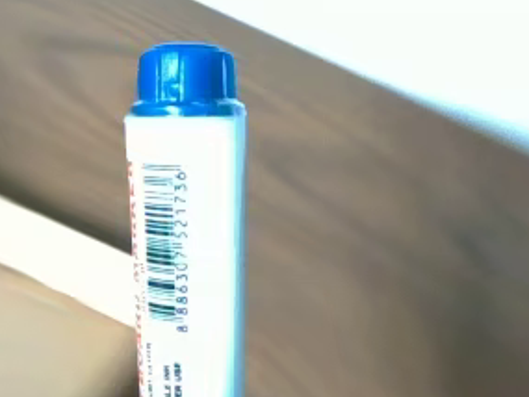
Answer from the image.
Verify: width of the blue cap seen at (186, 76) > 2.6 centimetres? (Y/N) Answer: N
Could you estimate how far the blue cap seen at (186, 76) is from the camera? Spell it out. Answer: seven centimetres
